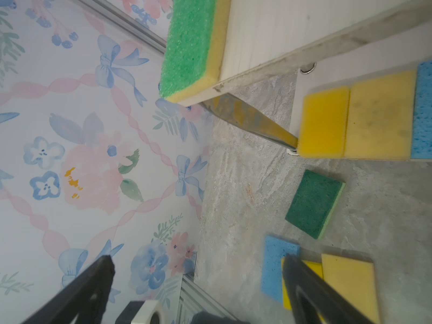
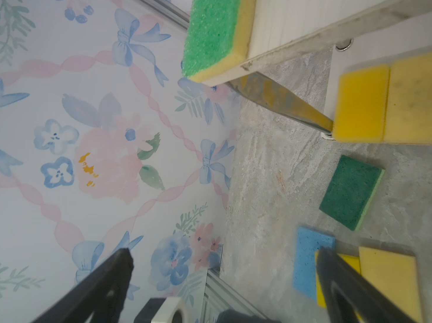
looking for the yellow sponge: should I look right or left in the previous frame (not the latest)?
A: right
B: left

A: right

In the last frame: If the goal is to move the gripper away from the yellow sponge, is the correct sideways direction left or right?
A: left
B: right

A: left

